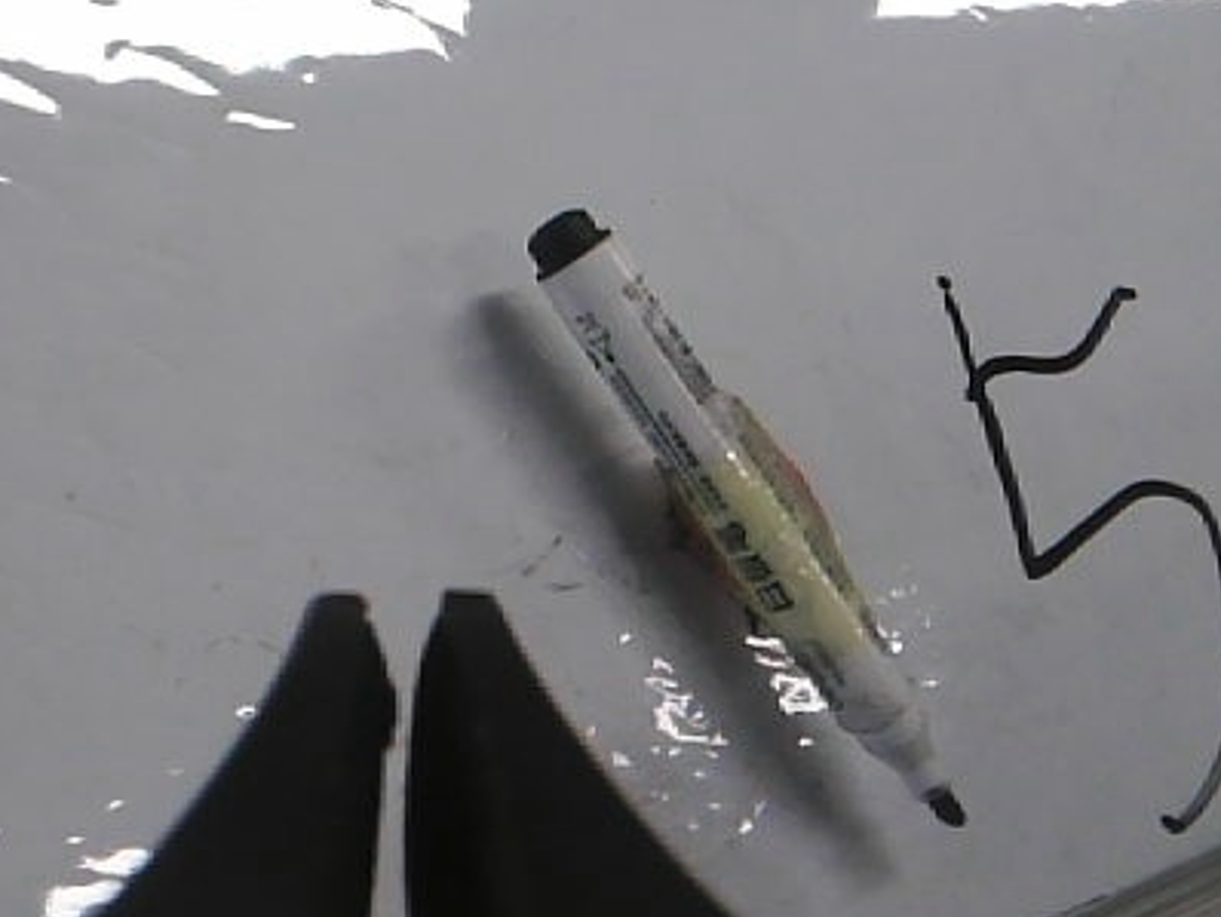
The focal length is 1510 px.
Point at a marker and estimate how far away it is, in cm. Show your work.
Location: (750, 504)
Edge pixels: (710, 551), (805, 488)
Size in pixels = sqrt((805 - 710)^2 + (551 - 488)^2) = 114 px
Actual size ≈ 2.1 cm
Distance = focal length * actual size / size in pixels = 1510 * 2.1 / 114 = 27.8 cm
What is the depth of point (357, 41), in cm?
28.0
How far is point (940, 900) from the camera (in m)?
0.281
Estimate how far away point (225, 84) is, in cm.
26.6
